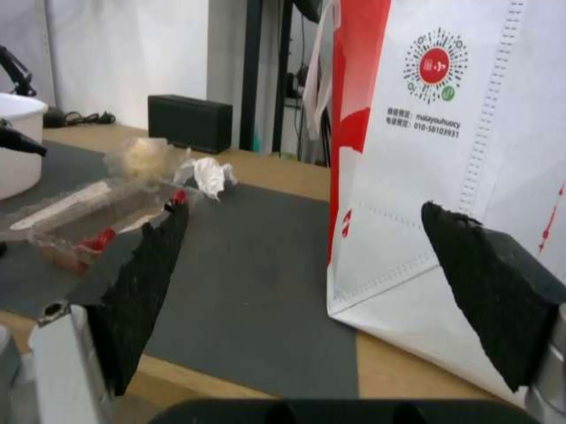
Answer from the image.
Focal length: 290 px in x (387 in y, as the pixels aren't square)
Any idea how far the surface at (141, 37) is from the takeout bag at (448, 147)?

About 0.928 meters.

Can you estimate how far the surface at (498, 356) is from the surface at (195, 391)?

About 0.205 meters.

Which one is deeper in the image, the takeout bag at (448, 147) or the surface at (500, 353)?

The takeout bag at (448, 147).

What depth does the camera see the surface at (195, 391) at?

About 0.223 meters.

Is the surface at (354, 229) or the surface at (498, 356) the nearer one?

The surface at (498, 356).

From this vantage point, how far off is the surface at (141, 37)?

About 0.869 meters.

depth from camera for the surface at (62, 133)

About 0.736 meters.

Tell me the distance from the camera to the surface at (399, 390).

About 0.239 meters.

